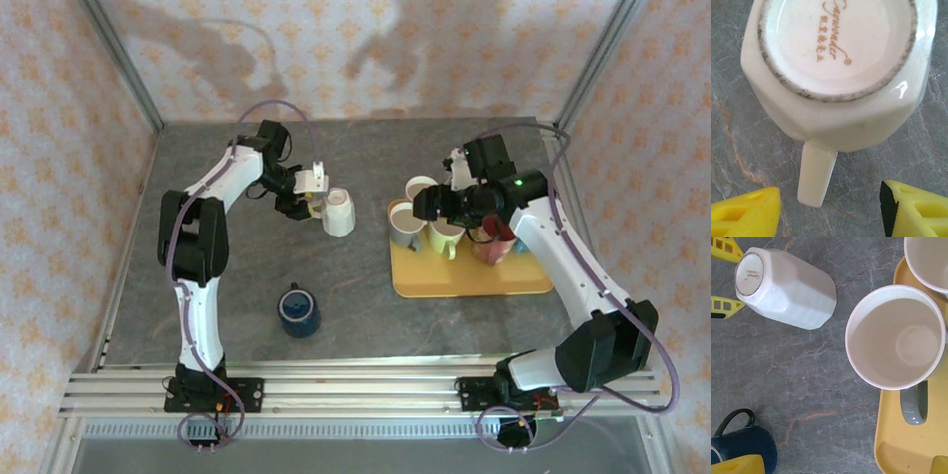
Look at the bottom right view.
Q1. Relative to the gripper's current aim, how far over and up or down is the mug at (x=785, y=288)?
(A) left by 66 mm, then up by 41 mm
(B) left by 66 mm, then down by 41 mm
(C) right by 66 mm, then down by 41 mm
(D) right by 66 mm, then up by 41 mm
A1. A

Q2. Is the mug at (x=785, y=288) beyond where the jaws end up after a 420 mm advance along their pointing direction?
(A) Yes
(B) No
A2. B

